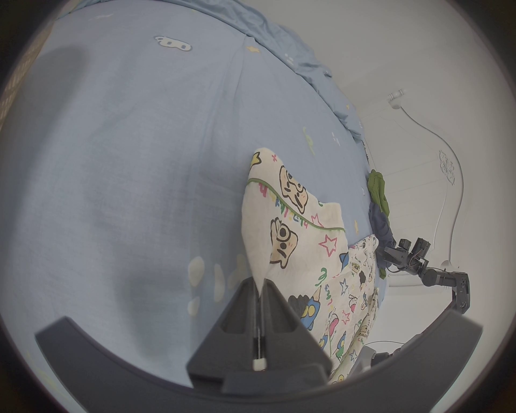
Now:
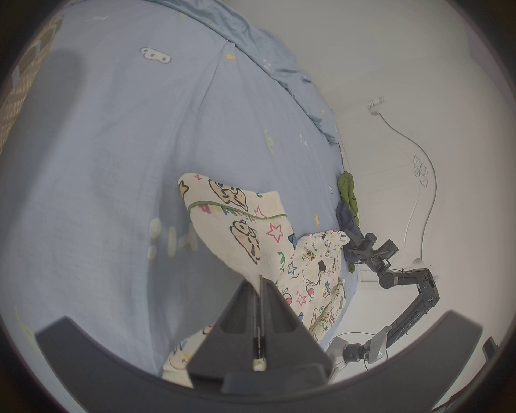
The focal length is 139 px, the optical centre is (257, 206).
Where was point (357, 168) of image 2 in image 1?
[383, 166]
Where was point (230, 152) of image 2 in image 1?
[276, 154]
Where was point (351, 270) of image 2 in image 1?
[382, 276]
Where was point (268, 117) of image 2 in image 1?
[303, 113]
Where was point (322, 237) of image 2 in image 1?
[363, 246]
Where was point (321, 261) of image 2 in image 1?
[361, 272]
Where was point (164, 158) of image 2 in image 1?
[197, 163]
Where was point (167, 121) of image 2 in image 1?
[196, 113]
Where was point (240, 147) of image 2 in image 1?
[285, 147]
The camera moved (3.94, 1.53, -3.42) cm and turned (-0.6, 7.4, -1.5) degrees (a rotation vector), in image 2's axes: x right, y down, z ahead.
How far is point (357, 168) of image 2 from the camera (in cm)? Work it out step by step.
In image 1: (383, 166)
Lens distortion: too large to triangulate
Estimated depth: about 90.3 cm
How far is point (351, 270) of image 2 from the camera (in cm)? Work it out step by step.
In image 1: (382, 276)
Lens distortion: too large to triangulate
Estimated depth: about 56.7 cm
